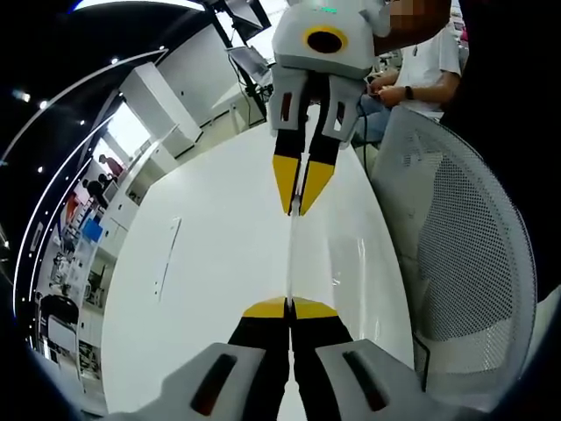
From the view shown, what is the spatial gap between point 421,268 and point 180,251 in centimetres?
58.1

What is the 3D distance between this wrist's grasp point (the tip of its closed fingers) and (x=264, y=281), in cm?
21.8

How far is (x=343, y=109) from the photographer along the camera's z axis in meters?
0.146

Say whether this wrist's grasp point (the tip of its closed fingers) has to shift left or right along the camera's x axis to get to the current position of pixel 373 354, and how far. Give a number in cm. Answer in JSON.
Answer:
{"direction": "right", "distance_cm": 3.3}

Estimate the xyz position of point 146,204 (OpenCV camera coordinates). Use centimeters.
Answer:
(-81.9, -4.3, 87.2)

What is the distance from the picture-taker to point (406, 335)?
0.580ft

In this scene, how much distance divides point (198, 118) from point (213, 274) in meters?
5.336

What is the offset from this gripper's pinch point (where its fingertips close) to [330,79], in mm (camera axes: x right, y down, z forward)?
(43, -172, 11)

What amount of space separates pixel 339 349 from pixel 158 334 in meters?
0.530

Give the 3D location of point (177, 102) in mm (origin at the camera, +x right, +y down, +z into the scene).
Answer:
(-2714, -2743, 3469)

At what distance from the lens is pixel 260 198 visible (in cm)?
46.4

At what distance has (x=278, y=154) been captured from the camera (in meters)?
0.167

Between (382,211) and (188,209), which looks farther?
(188,209)

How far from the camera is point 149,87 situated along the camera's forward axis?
103.47 inches

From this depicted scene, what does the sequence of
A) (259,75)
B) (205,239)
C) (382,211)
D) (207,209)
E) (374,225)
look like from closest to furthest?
(374,225) → (382,211) → (205,239) → (207,209) → (259,75)

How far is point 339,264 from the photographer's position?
11.38 inches

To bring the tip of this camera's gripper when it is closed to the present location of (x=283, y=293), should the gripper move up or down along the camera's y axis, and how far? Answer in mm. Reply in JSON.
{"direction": "down", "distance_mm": 88}

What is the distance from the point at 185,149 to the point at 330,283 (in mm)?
4661

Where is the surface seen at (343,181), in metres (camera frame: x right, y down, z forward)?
(0.124, -0.065, 0.388)

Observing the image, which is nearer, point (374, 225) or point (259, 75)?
point (374, 225)

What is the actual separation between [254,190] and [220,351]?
46.0 centimetres

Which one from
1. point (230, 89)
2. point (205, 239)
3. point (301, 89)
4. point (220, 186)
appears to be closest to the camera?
point (301, 89)

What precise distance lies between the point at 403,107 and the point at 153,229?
895 mm

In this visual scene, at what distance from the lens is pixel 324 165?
0.167 m

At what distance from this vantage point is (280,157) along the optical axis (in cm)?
16.7

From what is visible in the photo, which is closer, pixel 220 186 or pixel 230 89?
pixel 220 186

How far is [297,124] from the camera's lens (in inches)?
6.08
